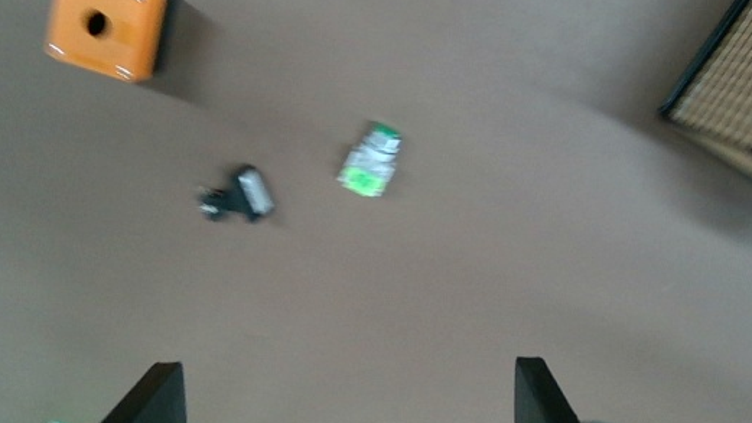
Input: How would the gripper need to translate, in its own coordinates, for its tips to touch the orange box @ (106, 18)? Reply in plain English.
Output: Should be 22.4 centimeters left, 15.4 centimeters up and 31.0 centimeters forward.
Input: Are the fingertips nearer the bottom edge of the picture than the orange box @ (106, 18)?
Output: Yes.
